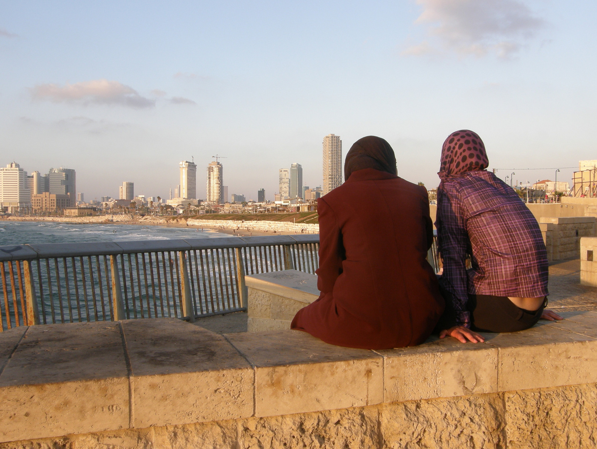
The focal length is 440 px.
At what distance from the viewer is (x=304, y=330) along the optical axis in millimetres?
2619

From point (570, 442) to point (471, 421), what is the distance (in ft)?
2.20

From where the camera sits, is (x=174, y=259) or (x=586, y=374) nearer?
(x=586, y=374)

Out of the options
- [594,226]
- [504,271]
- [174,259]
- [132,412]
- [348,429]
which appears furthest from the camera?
[594,226]

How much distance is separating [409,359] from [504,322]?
2.71 feet

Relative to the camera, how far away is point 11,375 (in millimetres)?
1727

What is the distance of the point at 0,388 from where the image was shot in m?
1.60

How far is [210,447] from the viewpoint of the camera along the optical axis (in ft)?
6.18

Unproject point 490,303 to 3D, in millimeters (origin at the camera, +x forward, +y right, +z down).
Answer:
(2609, 1145, 471)

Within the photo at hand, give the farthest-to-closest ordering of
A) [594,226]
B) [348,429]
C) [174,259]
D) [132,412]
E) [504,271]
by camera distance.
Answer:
1. [594,226]
2. [174,259]
3. [504,271]
4. [348,429]
5. [132,412]

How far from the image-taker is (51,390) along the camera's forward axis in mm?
1655

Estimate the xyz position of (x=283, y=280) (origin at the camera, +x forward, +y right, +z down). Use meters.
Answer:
(4.63, -0.15, 0.60)

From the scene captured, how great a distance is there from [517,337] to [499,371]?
0.34 meters

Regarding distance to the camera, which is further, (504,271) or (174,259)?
(174,259)

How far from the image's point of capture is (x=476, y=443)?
2.29 meters

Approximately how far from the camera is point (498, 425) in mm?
2332

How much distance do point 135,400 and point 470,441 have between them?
1687 millimetres

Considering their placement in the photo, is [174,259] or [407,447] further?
[174,259]

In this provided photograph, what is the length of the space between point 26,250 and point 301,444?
456 centimetres

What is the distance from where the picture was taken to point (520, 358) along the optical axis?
2271 millimetres

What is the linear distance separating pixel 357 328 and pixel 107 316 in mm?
8619

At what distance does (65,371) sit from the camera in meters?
1.79

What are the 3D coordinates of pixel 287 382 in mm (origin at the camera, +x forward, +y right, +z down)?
(1938, -48, 697)
